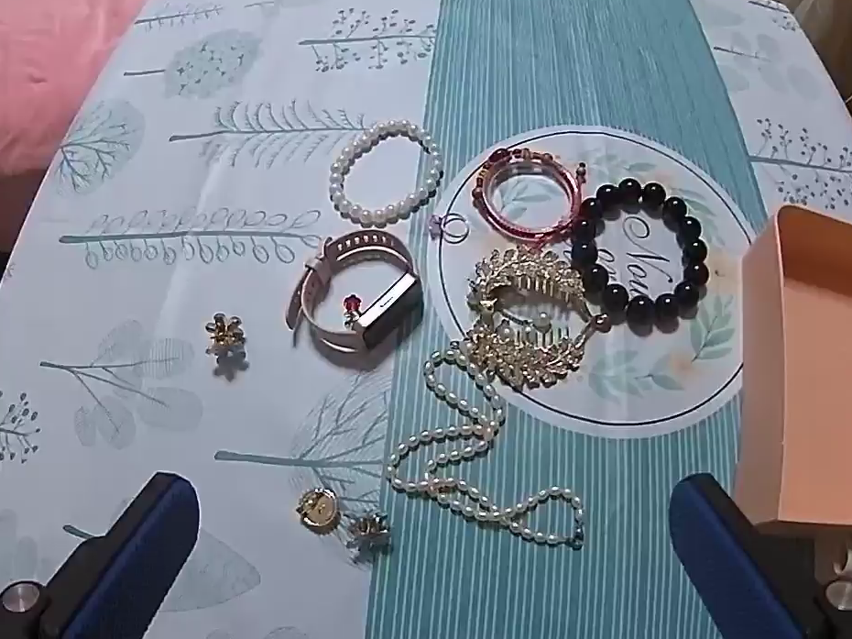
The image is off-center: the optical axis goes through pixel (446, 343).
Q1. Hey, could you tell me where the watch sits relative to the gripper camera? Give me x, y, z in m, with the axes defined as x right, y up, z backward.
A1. (-0.034, -0.010, -0.273)

